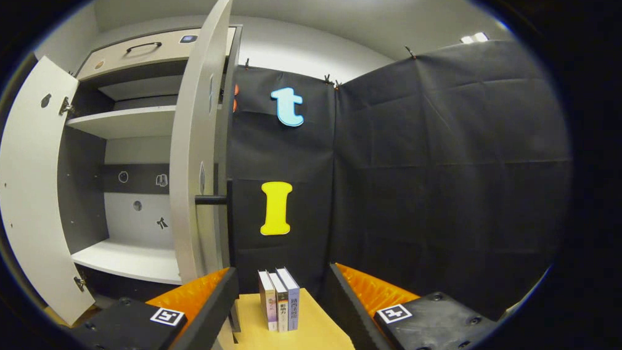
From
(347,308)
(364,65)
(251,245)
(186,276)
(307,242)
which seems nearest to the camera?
(347,308)

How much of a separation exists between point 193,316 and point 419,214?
85.9 centimetres

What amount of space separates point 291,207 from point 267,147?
15.89 inches

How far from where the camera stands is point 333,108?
4.140 ft

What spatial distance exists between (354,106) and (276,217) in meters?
0.86

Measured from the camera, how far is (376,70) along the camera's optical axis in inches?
38.39

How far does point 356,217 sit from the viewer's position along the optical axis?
1.03 m

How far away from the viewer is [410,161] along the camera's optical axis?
31.75 inches

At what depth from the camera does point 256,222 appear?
0.99m

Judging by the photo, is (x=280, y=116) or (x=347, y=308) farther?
(x=280, y=116)

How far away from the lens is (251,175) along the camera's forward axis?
39.22 inches

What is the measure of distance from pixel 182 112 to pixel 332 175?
1120 mm

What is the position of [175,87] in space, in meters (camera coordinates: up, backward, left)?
(0.336, -0.480, 0.428)

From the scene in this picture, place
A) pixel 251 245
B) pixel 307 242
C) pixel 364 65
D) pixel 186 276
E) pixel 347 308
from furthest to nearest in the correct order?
pixel 364 65 > pixel 307 242 > pixel 251 245 > pixel 186 276 > pixel 347 308

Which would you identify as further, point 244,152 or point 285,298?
point 244,152

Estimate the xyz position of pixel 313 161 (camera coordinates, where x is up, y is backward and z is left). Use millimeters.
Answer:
(92, -1158, -16)

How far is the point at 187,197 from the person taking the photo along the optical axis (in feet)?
0.40

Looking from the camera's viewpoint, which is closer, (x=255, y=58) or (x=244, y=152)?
(x=244, y=152)

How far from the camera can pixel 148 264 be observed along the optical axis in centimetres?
35.4

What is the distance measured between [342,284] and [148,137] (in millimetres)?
781

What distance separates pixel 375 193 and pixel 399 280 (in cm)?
49.7

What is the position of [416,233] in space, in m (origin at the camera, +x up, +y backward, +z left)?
(-0.272, -0.729, -0.459)

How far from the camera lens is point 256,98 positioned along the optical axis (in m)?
1.04
